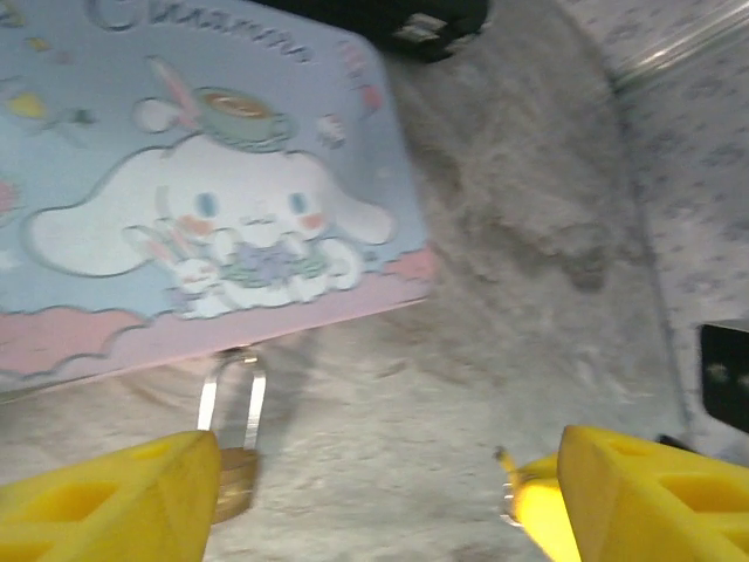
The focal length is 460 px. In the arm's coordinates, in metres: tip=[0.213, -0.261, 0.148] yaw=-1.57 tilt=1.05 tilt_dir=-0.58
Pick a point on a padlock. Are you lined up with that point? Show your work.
Padlock: at (236, 474)
Spot straight below the gripper: (237, 450)
Error right in the picture ≈ 0.028 m
Error up in the picture ≈ -0.010 m
Picture right, in the arm's axes = (cos(yaw), sin(yaw)) = (cos(-1.57), sin(-1.57)) = (0.001, -1.000)
Picture up, in the arm's axes = (-sin(yaw), cos(yaw)) = (1.000, 0.001)
Move = error right × picture right + error up × picture up = 0.028 × (0.001, -1.000) + (-0.010) × (1.000, 0.001) = (-0.010, -0.028) m
New position = tip + move = (0.213, -0.261) + (-0.010, -0.028) = (0.203, -0.289) m
Distance to move = √((-0.010)² + (-0.028)²) = 0.030 m
Lined up (within 0.02 m)? 0.030 ≥ 0.02, so no
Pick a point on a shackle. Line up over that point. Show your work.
Shackle: at (231, 399)
Spot straight below the gripper: (237, 450)
Error right in the picture ≈ 0.031 m
Error up in the picture ≈ 0.022 m
Picture right, in the arm's axes = (cos(yaw), sin(yaw)) = (cos(-1.57), sin(-1.57)) = (0.001, -1.000)
Picture up, in the arm's axes = (-sin(yaw), cos(yaw)) = (1.000, 0.001)
Move = error right × picture right + error up × picture up = 0.031 × (0.001, -1.000) + 0.022 × (1.000, 0.001) = (0.022, -0.031) m
New position = tip + move = (0.213, -0.261) + (0.022, -0.031) = (0.235, -0.292) m
Distance to move = √(0.022² + (-0.031)²) = 0.038 m
Lined up before moving (within 0.02 m)? 0.038 ≥ 0.02, so no
